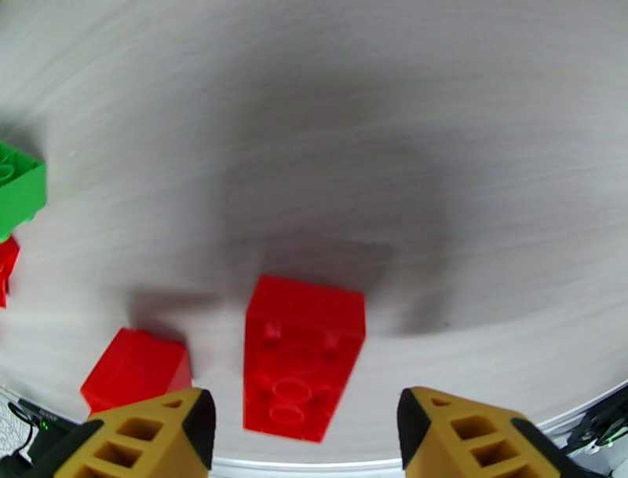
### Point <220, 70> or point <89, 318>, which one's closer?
It looks like point <220, 70> is nearer.

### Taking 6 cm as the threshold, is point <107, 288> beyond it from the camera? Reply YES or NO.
YES

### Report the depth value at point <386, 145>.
The depth is 8.0 cm.

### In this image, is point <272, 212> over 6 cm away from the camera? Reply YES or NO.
YES

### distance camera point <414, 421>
Its depth is about 7.7 cm.

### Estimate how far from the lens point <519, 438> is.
Around 5.2 cm.

